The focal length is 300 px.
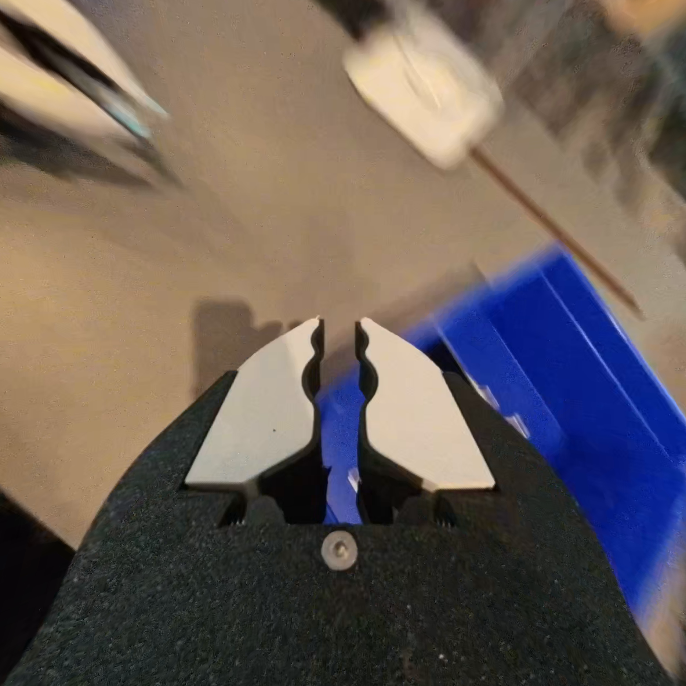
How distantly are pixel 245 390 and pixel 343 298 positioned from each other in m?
0.228

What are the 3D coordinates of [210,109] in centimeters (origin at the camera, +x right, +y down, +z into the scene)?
(-13.9, -24.5, 31.2)

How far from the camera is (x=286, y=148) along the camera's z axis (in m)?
0.329

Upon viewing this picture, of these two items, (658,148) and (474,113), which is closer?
(474,113)

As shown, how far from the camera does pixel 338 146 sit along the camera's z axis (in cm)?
35.2

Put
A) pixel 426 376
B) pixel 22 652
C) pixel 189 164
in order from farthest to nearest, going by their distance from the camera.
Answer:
pixel 189 164, pixel 22 652, pixel 426 376

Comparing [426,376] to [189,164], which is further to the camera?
[189,164]

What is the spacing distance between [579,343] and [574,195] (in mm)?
321

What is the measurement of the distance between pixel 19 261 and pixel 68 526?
20.3 centimetres

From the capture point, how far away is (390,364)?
0.317 feet

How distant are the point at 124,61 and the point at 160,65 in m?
0.032

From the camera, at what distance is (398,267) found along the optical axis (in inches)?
13.15

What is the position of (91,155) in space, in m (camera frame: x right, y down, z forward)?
(-0.226, -0.168, 0.266)

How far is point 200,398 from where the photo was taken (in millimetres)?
83

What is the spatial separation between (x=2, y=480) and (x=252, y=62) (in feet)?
1.499

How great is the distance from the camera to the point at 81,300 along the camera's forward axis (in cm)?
23.5

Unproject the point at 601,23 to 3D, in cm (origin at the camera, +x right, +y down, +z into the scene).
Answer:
(194.2, -239.1, 227.3)

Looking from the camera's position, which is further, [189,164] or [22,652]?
[189,164]

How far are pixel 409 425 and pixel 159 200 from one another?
0.312 m

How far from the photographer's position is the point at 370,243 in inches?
13.02

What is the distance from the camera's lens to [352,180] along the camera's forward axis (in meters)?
0.346

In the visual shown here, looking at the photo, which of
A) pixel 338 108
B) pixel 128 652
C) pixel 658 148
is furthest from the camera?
pixel 658 148

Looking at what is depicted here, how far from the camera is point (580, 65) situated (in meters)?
2.005
